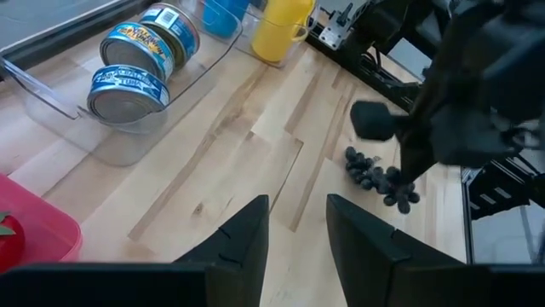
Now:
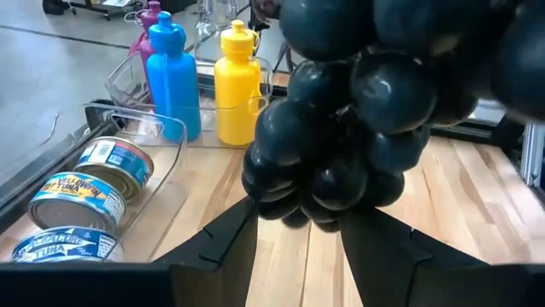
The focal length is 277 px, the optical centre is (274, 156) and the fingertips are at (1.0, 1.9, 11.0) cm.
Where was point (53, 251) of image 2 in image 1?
[133, 83]
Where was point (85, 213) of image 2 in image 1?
[146, 64]
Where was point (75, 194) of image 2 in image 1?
[146, 45]
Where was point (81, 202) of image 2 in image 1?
[149, 54]
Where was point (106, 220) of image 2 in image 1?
[160, 76]
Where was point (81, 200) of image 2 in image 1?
[149, 53]
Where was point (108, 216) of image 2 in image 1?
[163, 74]
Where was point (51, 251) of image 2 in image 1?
[132, 82]
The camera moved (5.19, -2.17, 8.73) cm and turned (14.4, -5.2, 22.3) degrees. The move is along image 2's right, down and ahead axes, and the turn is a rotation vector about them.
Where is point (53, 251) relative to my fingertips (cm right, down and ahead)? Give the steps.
Same point in image 1: (133, 83)
Lens distortion: small
Without the rotation = (133, 83) rotated by (-14.4, 5.2, -22.3) degrees = (161, 205)
Parallax in x = 161 - 53 = 108 px
Pixels from centre = 161 - 274 = -113 px
Depth = (focal length · move right - pixels from centre · move ahead) / parallax = (277 · 5.19 - (-113) · 8.73) / 108 = (1437.63 - (-986.49)) / 108 = 2424.12 / 108 = 22.4 cm
Right of the camera ≈ -18.2 cm
Down from the camera ≈ 7.8 cm
Offset = (right, down, depth) - fingertips = (-18.2, 7.8, 22.4) - (1.0, 1.9, 11.0) = (-19.2, 5.9, 11.4) cm
Between the fingers? no
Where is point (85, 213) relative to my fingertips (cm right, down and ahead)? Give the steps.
Same point in image 1: (146, 64)
Lens distortion: small
Without the rotation = (146, 64) rotated by (-14.4, 5.2, -22.3) degrees = (167, 183)
Parallax in x = 167 - 85 = 82 px
Pixels from centre = 167 - 274 = -107 px
Depth = (focal length · move right - pixels from centre · move ahead) / parallax = (277 · 5.19 - (-107) · 8.73) / 82 = (1437.63 - (-934.11)) / 82 = 2371.74 / 82 = 28.9 cm
Right of the camera ≈ -20.0 cm
Down from the camera ≈ 6.1 cm
Offset = (right, down, depth) - fingertips = (-20.0, 6.1, 28.9) - (1.0, 1.9, 11.0) = (-21.0, 4.2, 17.9) cm
Between the fingers? no
